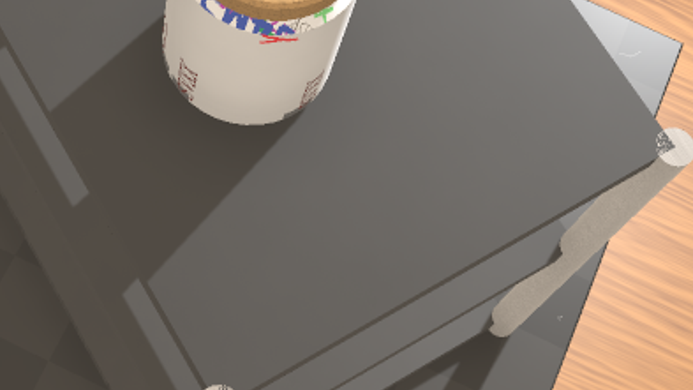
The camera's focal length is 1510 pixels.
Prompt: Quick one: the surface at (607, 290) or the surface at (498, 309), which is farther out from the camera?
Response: surface at (607, 290)

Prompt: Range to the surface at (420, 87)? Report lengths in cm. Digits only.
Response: 75.7

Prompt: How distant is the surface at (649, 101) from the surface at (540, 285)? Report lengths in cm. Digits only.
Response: 26.1

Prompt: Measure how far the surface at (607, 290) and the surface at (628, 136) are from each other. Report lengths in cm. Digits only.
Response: 112.1

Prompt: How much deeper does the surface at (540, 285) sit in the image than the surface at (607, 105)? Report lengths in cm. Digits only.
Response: 20.4

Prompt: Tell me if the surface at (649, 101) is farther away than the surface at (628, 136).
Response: yes

